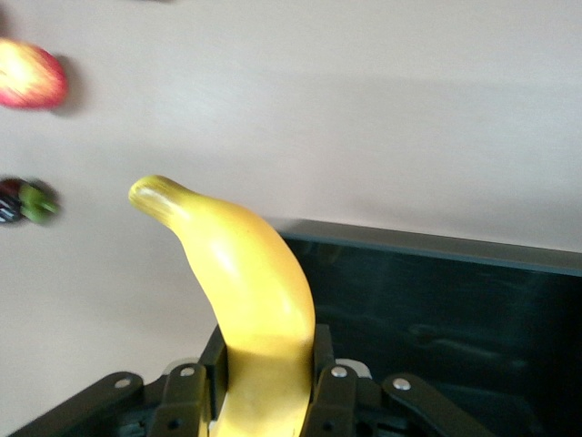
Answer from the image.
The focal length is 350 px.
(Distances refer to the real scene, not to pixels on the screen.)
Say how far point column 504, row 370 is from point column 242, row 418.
13.7 inches.
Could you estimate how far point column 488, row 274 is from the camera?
13.9 inches.
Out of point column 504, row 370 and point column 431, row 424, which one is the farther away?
Point column 504, row 370.
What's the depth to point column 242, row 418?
5.3 inches.
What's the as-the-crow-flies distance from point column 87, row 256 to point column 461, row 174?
18.3 inches.
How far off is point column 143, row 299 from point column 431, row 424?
17.3 inches.
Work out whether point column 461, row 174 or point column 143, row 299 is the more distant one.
Point column 143, row 299.
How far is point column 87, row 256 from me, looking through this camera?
18.4 inches.
